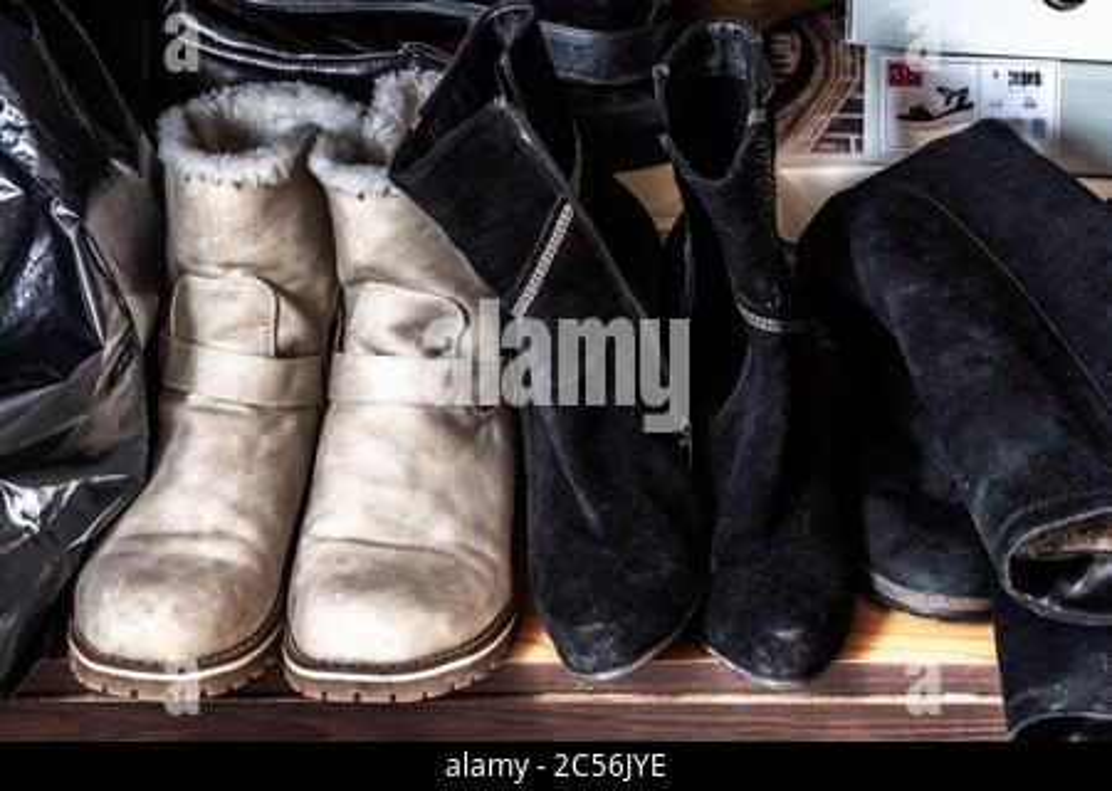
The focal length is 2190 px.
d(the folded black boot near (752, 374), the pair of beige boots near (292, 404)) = 9 in.
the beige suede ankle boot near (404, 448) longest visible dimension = 12 in.
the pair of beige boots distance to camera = 42 in.
